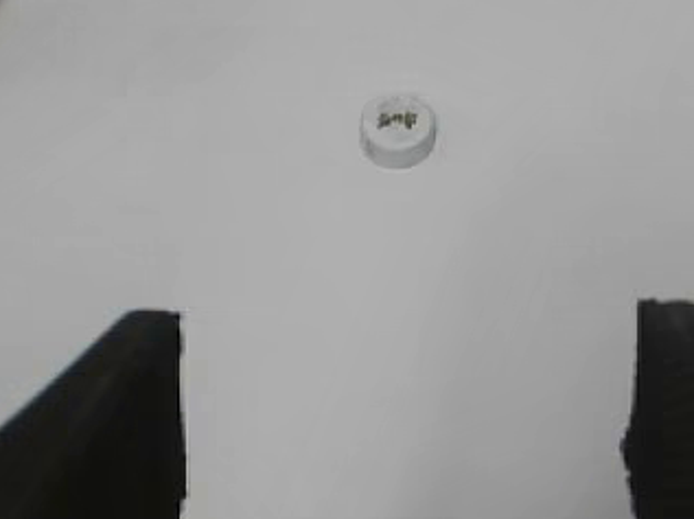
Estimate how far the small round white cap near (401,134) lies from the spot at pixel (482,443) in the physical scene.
4.9 inches
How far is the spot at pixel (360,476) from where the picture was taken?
14.1 inches
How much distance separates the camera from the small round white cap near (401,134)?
16.3 inches
